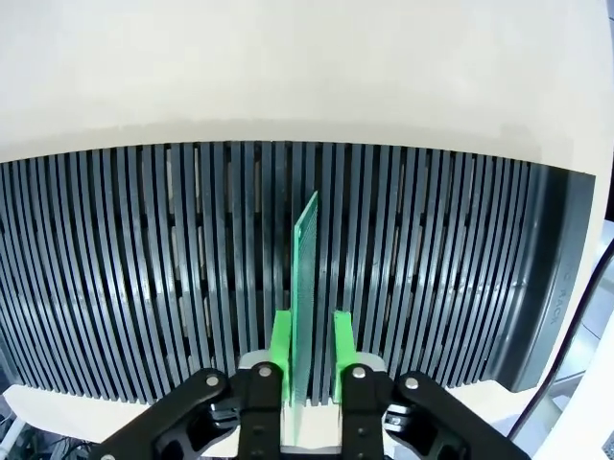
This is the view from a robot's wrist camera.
estimated depth of the spot at (575, 175) (mm): 173
the spot at (160, 265) observed depth (mm): 185
the spot at (250, 335) distance to camera (mm): 204
the spot at (255, 167) camera range (mm): 177
line length the spot at (444, 276) to the spot at (255, 167) (mm): 133
camera depth of the spot at (527, 234) (mm): 206
the spot at (444, 276) observed depth (mm): 205
the spot at (403, 104) distance from the spot at (575, 175) (mm): 125
